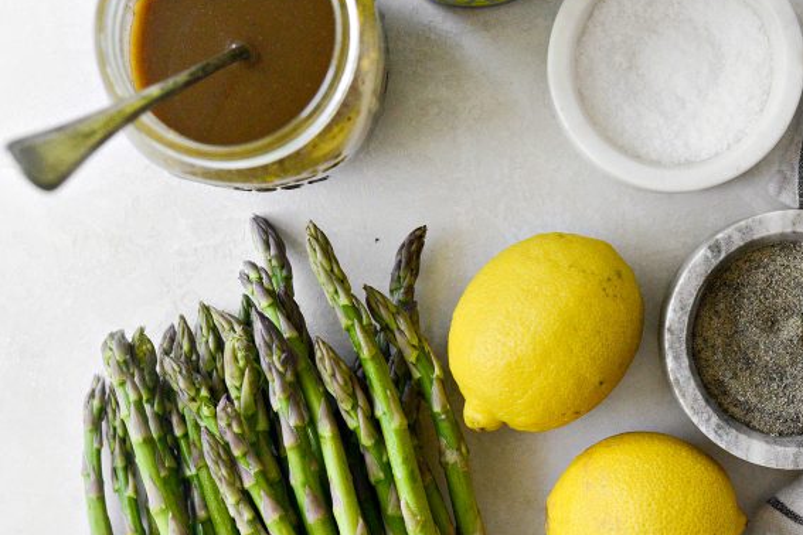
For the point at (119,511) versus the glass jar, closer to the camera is the glass jar.
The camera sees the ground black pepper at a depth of 46 cm.
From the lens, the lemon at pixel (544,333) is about 44 cm away.
